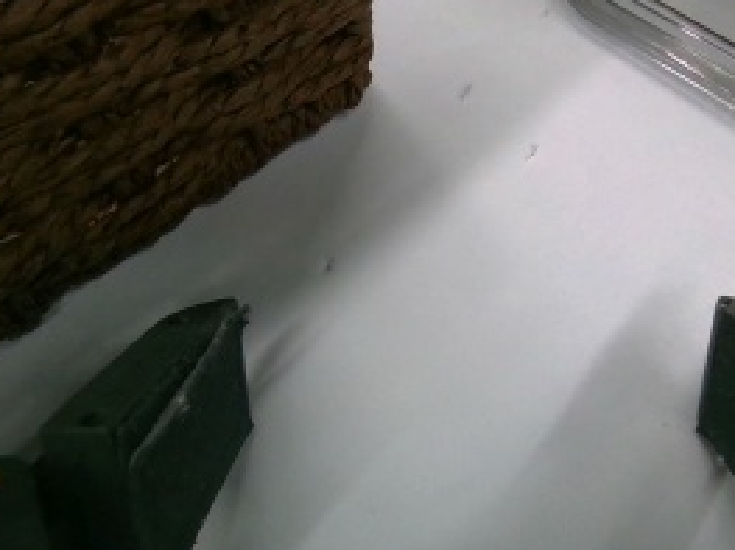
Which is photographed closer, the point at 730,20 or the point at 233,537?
the point at 233,537

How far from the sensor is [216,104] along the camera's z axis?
107mm

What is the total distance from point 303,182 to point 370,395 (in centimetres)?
4.8

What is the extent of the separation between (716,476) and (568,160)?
0.067 m

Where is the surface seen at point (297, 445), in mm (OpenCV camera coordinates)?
(-11, 28, 99)

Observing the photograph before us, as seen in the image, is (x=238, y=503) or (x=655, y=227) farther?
(x=655, y=227)

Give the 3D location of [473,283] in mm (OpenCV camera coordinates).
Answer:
(20, 2, 112)

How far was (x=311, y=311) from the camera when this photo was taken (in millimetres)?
111

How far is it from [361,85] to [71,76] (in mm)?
57

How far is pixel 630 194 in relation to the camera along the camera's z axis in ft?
0.394

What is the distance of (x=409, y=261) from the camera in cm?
11.5

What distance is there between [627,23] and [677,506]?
0.372 feet

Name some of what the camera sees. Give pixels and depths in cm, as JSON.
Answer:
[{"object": "counter", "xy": [496, 308], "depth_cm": 10.9}]

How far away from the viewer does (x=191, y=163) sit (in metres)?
0.110

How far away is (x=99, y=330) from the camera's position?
0.112 m

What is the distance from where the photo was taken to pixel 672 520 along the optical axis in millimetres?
88

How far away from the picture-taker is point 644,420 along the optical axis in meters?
0.097

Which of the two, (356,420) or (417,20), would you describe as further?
(417,20)
